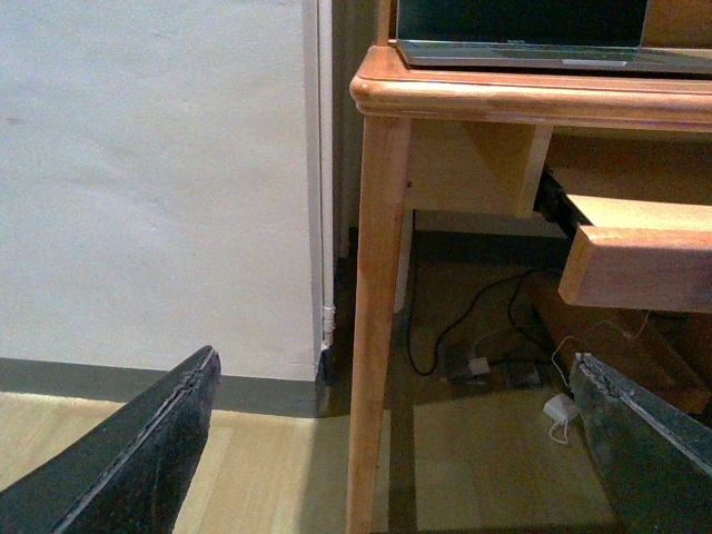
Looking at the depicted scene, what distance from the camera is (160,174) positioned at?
2.292ft

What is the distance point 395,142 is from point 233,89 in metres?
0.38

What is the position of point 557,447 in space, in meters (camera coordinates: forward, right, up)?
(0.926, 0.425, -0.367)

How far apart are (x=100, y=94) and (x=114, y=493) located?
2.378ft

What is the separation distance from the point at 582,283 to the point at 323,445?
75.6 cm

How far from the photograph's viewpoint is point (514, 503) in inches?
32.46

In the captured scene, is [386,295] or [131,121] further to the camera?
[131,121]

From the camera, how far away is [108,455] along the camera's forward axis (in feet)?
0.22

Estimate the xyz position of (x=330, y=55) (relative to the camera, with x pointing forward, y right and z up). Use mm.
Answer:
(643, -36, 318)

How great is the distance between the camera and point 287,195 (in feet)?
2.36

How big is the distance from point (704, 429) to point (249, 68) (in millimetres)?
660

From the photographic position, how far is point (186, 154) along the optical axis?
68.1 cm

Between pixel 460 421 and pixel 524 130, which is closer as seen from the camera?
pixel 524 130

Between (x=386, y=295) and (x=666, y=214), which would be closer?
(x=666, y=214)

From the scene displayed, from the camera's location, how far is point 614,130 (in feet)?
1.42

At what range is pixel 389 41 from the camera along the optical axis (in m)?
0.57

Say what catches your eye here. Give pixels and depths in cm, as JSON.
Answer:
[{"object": "white plug", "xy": [559, 409], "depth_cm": 98.3}, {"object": "white wall", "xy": [157, 179], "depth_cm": 70.3}]

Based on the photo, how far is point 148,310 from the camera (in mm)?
840
